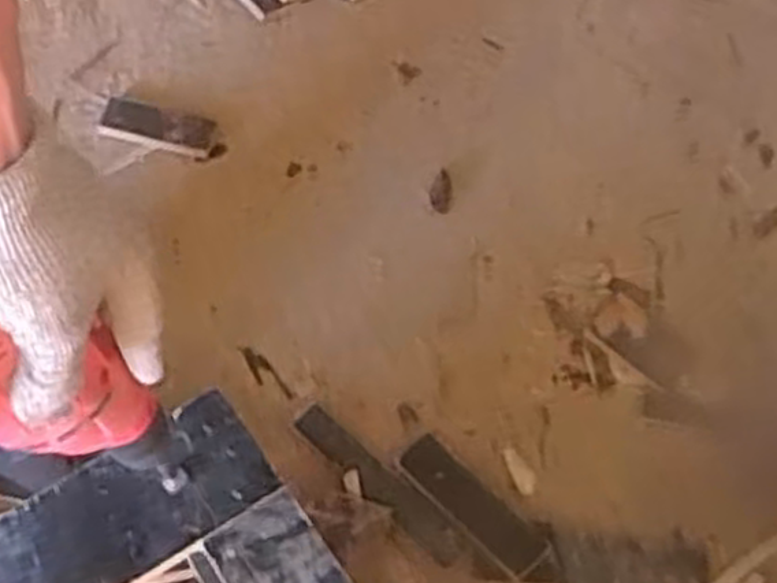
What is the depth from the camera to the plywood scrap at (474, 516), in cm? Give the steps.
Opposite edges: (405, 448), (542, 565)
Real size parallel to the image plane ~ 17.7 cm
Apparent size = sqrt((542 - 405)**2 + (565 - 448)**2) = 180 px
Focal length ~ 1060 px
Depth = focal length * real size / apparent size = 1060 * 17.7 / 180 = 104.2 cm
